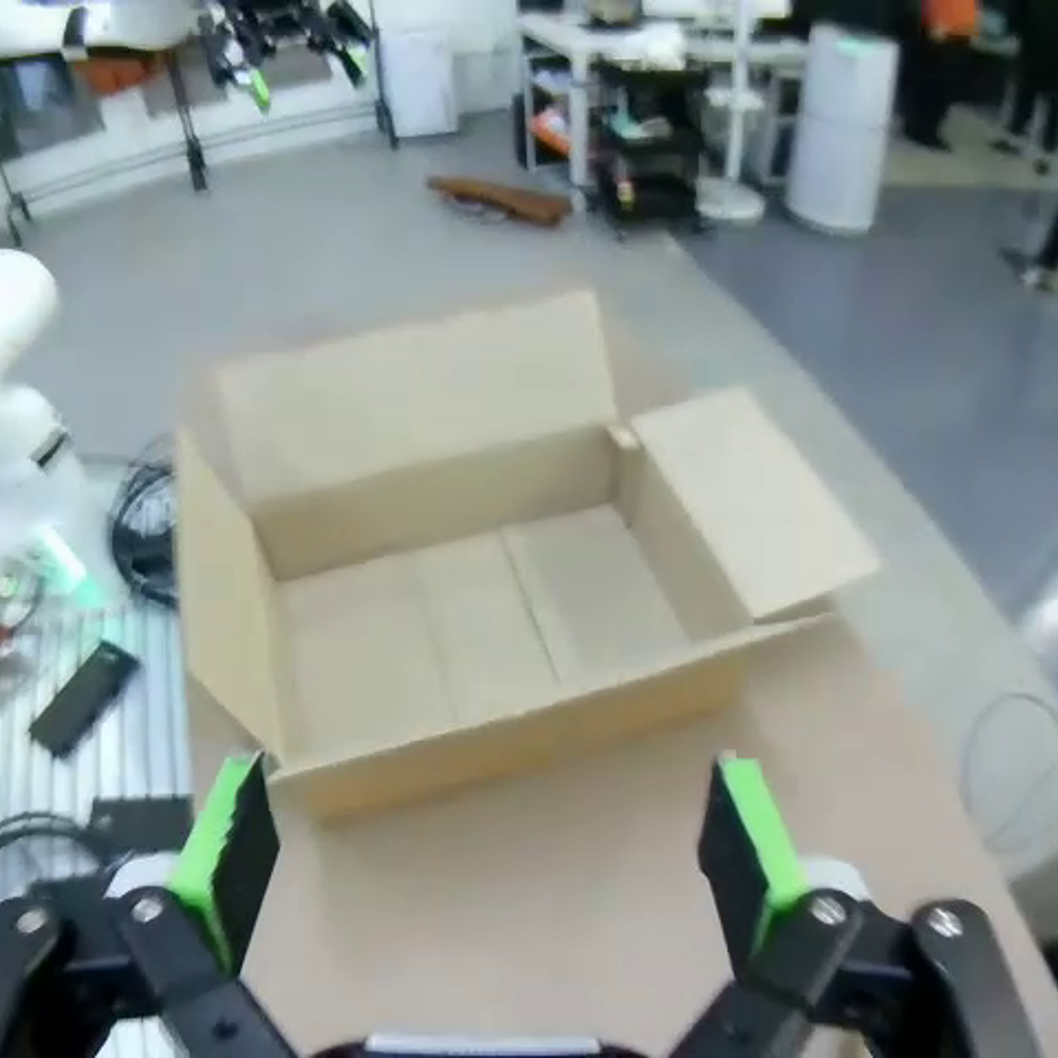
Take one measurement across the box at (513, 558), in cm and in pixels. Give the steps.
Physical span ≈ 37.7 cm
Edges: (459, 313), (558, 758)
Apparent span = sqrt((558 - 459)^2 + (758 - 313)^2) = 456 px
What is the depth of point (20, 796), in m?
0.766
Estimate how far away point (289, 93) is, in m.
3.481
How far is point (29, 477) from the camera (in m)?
0.837
